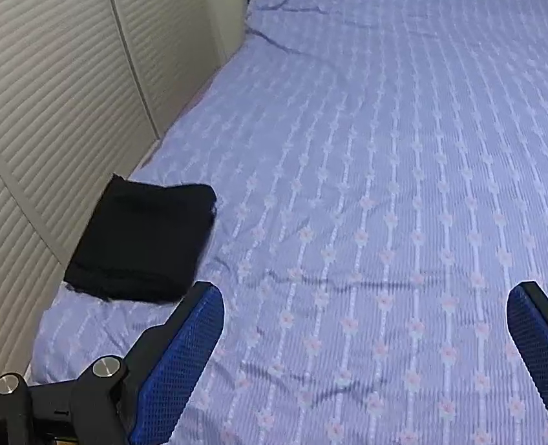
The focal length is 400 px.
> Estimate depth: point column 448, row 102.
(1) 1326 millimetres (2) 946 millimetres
2
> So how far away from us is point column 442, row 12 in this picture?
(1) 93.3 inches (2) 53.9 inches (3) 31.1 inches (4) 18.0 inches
2
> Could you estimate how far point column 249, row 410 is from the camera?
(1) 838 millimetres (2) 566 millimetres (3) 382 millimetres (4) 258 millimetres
2
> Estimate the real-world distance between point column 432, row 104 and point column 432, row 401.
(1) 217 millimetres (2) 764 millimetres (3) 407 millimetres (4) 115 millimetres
2
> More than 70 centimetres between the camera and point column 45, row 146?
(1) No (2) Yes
2
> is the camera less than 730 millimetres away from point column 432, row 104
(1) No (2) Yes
1
